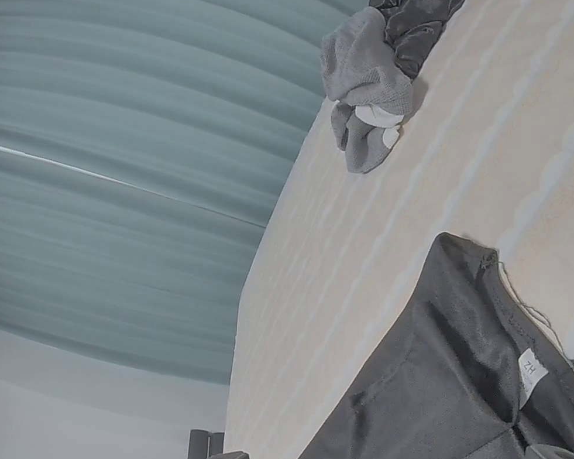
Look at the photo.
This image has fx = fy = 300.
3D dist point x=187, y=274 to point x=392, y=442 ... 2.016 m
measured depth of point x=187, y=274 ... 2.044 m
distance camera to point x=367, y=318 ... 0.294 m
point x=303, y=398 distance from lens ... 0.395 m
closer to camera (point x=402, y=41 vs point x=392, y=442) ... point x=392, y=442
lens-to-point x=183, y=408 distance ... 2.265 m
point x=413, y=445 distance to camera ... 0.149 m
